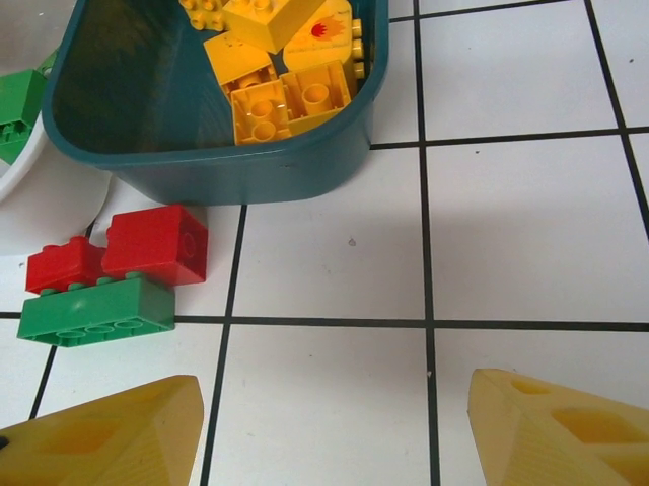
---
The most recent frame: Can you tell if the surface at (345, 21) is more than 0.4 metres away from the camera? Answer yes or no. no
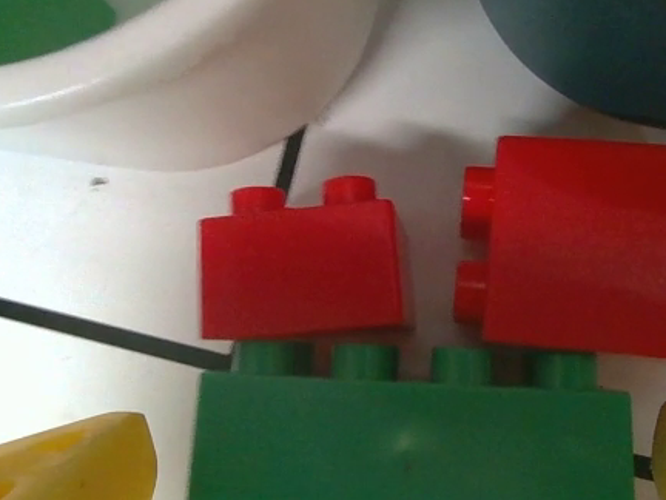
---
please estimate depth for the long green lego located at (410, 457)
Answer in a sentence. The long green lego located at (410, 457) sits about 0.088 metres away.
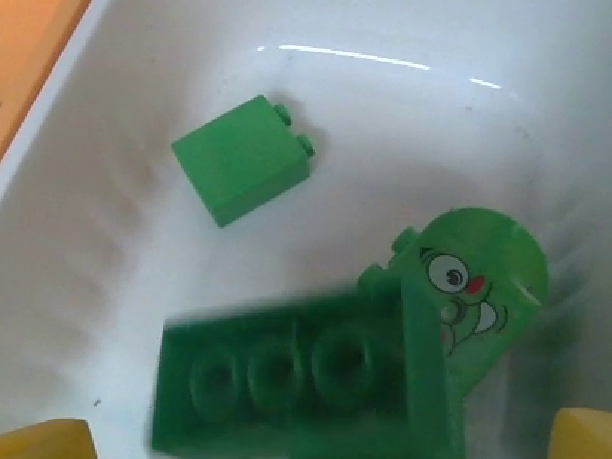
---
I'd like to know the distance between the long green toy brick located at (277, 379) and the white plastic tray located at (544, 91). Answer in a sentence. I'd say 0.143 metres.
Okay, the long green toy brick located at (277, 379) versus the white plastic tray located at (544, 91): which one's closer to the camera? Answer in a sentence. The nearer one is the long green toy brick.
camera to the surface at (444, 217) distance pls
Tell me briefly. Estimated at 0.171 metres.
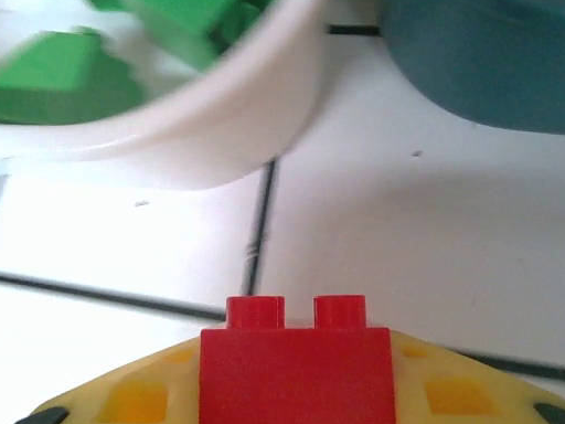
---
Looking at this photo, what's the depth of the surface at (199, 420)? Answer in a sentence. Its depth is about 0.065 metres.
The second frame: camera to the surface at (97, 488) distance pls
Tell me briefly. About 0.082 metres from the camera.
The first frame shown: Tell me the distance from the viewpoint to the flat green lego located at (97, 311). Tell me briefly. Depth: 0.184 metres.
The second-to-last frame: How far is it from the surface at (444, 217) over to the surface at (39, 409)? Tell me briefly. Around 0.134 metres, point to point.
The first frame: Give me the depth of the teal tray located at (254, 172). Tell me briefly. About 0.177 metres from the camera.
